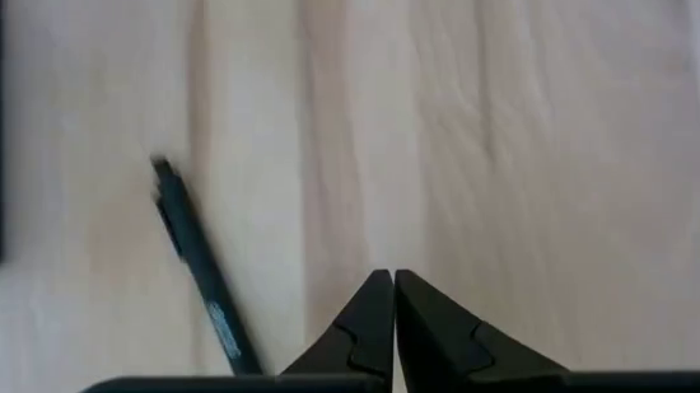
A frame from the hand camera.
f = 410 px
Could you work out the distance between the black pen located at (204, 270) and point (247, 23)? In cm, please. The distance is about 9.9 centimeters.
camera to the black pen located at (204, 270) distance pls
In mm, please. It's 157 millimeters away.
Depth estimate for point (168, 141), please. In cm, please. I'd estimate 16.8 centimeters.
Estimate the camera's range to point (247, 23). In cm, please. About 16.8 centimeters from the camera.
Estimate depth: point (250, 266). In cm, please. About 15.6 centimeters from the camera.
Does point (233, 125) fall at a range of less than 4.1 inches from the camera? No
